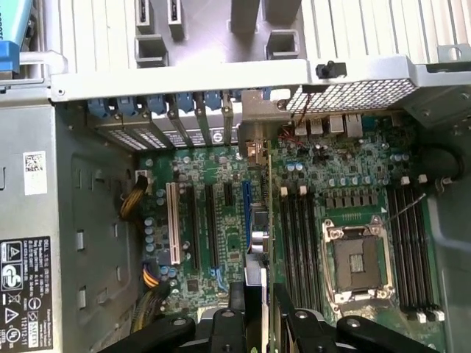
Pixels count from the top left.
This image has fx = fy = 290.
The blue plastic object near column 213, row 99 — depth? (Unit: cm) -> 20.6
